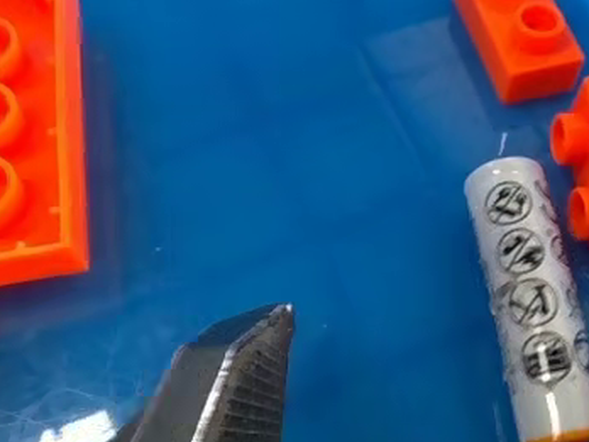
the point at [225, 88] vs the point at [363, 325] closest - The point at [363, 325].
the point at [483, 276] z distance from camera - 4.5 in.
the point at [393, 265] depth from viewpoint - 4.6 in.
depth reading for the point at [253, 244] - 4.8 in.
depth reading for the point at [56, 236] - 4.6 in.
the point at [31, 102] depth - 5.1 in.
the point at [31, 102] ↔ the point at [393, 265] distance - 2.8 in.
